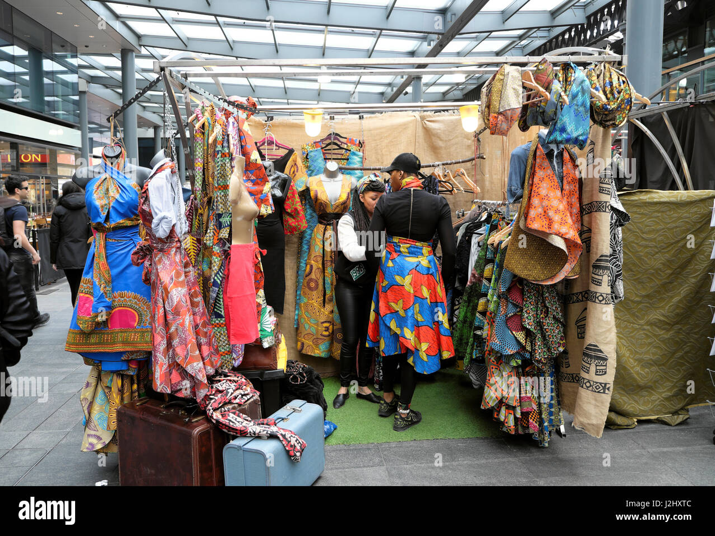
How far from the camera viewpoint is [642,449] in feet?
9.81

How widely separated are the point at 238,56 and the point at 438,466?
9.20m

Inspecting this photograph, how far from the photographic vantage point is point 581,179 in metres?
2.73

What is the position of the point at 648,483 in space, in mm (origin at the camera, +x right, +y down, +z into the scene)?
(1558, 1154, 2594)

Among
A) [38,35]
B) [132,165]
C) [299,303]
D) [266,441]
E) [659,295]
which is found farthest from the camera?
[38,35]

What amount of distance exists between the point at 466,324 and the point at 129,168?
257 cm

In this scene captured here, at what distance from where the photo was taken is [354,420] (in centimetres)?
344

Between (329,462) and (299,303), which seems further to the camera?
(299,303)

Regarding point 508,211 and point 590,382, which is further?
point 508,211

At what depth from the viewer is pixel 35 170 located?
941 cm

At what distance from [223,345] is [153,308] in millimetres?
465

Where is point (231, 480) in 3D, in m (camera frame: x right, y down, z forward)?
(-0.59, 1.00, 2.28)

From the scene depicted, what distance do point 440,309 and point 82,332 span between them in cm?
214

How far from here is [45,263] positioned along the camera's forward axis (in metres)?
9.27

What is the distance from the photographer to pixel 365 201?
145 inches

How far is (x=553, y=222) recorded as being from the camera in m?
2.50

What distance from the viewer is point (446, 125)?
4.63 metres

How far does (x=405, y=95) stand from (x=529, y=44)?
5190 millimetres

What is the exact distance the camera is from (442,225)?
3.22 meters

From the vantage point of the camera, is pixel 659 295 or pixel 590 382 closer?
pixel 590 382

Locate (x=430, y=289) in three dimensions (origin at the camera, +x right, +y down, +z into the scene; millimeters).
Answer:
(486, 140, 3223)

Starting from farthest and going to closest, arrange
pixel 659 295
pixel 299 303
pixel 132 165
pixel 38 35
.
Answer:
pixel 38 35
pixel 299 303
pixel 659 295
pixel 132 165

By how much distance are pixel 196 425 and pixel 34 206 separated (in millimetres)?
9189
